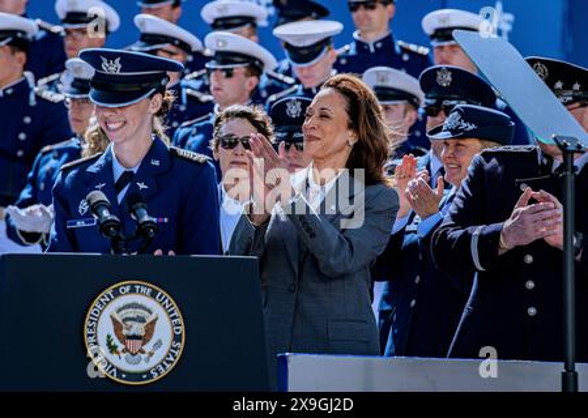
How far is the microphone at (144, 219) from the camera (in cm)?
850.2
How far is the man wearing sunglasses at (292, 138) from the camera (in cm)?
1380.0
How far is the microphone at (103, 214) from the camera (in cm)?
847.1
